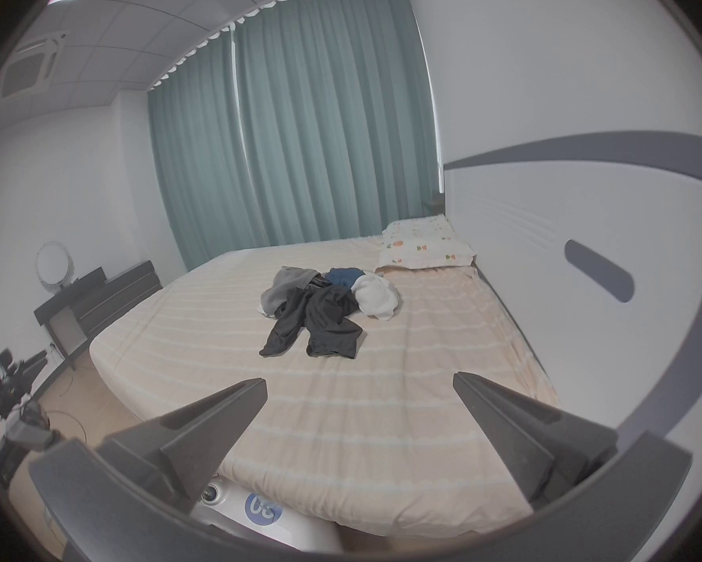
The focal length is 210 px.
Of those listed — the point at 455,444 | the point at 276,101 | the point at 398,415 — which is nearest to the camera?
the point at 455,444

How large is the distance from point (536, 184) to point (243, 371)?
2.669 feet

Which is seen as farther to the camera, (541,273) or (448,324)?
(448,324)

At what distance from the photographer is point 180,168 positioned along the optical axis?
186.8cm

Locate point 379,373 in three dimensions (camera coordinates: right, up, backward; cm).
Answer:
(6.0, -20.1, -42.5)

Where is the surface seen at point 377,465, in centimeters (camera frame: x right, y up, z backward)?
(3.9, -29.0, -25.6)

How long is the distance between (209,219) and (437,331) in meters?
2.633

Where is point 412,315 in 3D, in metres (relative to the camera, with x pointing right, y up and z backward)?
(0.181, -0.101, -0.586)

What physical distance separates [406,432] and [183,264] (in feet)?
11.331

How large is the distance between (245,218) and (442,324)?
7.030 feet

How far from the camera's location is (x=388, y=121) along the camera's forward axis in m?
1.393

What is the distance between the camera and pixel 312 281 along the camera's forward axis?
731 mm

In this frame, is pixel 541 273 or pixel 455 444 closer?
pixel 455 444

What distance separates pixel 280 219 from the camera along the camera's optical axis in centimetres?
192.7

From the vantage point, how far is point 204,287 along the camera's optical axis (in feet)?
3.563

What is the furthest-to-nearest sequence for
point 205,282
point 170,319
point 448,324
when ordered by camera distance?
1. point 205,282
2. point 170,319
3. point 448,324

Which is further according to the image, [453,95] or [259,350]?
[453,95]

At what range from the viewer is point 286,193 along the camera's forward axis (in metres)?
1.797

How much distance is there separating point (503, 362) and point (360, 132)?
5.879 ft

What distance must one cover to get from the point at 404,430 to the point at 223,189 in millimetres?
2496

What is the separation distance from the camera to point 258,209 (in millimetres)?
1910

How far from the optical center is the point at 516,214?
402 mm

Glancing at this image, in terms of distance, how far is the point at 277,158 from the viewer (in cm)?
166.1
